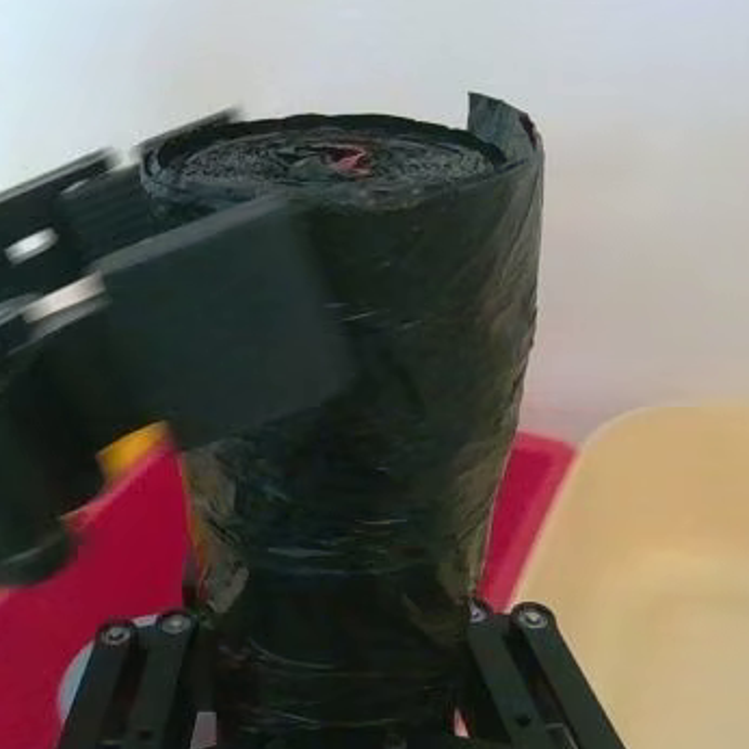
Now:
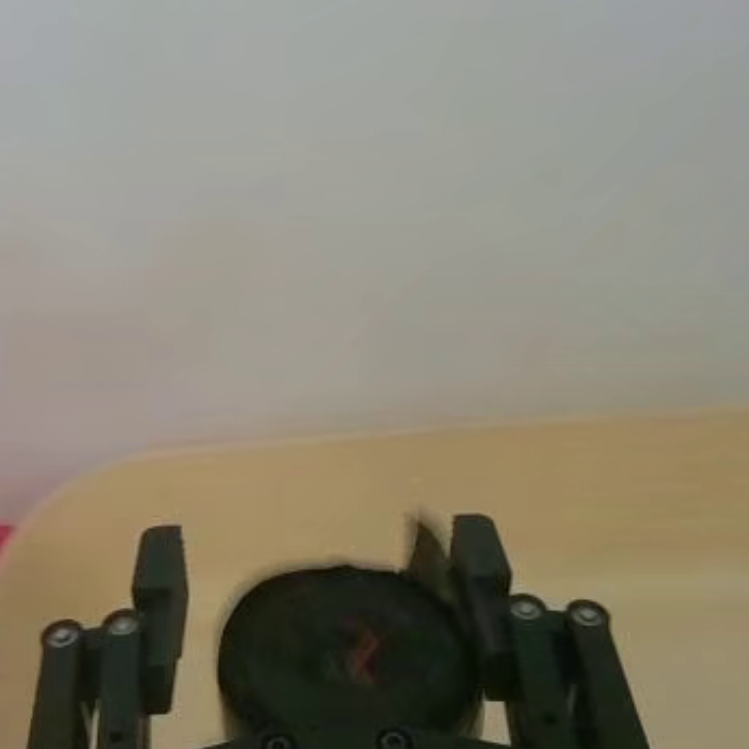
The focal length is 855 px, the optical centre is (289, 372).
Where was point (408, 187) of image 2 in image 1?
out of view
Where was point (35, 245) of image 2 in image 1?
[626, 161]
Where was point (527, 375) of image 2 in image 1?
out of view
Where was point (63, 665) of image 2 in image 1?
on the gripper
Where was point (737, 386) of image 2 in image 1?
out of view
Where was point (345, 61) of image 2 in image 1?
out of view
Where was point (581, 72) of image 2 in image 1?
out of view
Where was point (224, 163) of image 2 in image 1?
out of view
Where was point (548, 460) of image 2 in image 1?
out of view
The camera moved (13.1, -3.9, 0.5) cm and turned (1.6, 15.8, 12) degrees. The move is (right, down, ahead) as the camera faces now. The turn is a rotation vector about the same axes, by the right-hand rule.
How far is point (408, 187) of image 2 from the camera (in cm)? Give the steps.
Same point in image 1: out of view, so can't triangulate
Depth ≈ 32.8 cm
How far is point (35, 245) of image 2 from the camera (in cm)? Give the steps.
Same point in image 1: (626, 161)
Lens distortion: small
Without the rotation = (626, 161) rotated by (-1.6, -15.8, -12) degrees = (330, 160)
Parallax in x = 330 − 35 = 295 px
Pixels from centre = 330 − 289 = 41 px
Depth = (focal length × move right − pixels from centre × move ahead) ÷ parallax = (855 × 13.1 − 41 × 0.5) ÷ 295 = (11200.5 − 20.5) ÷ 295 = 11180 ÷ 295 = 37.9 cm
